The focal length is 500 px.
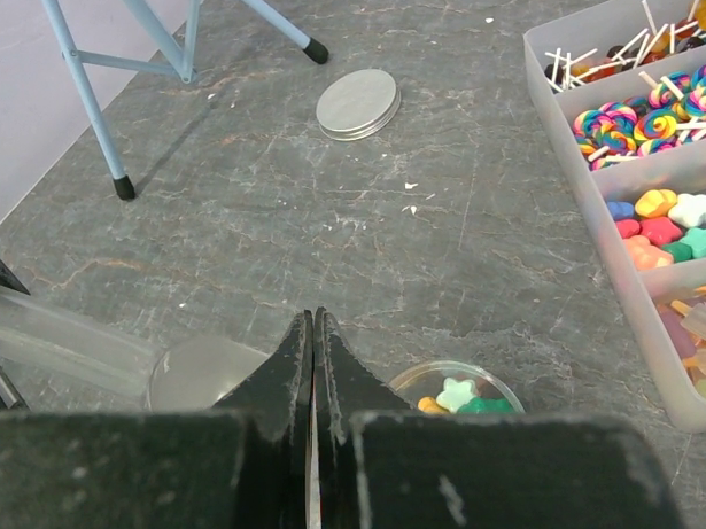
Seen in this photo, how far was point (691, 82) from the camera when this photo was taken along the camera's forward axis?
334 mm

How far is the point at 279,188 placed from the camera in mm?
473

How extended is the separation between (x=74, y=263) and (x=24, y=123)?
289 millimetres

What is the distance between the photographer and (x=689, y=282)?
0.885ft

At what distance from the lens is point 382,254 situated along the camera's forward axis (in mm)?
395

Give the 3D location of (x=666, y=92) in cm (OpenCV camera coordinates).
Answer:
(20.5, -11.3, 33.9)

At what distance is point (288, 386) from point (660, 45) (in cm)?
40.9

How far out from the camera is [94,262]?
0.514 m

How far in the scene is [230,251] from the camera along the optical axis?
45.3 centimetres

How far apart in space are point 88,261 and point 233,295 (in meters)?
0.209

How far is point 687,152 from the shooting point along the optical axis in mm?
299

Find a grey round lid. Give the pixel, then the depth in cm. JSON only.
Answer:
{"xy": [358, 103], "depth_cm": 47.7}

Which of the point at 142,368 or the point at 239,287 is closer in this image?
the point at 142,368

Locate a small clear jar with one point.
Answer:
[457,393]

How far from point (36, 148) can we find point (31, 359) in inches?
24.88

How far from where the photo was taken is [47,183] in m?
0.632

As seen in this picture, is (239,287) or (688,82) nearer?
(688,82)

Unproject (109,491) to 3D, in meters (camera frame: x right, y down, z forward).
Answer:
(-0.015, 0.014, 0.029)

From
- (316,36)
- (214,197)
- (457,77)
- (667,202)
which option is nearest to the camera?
(667,202)
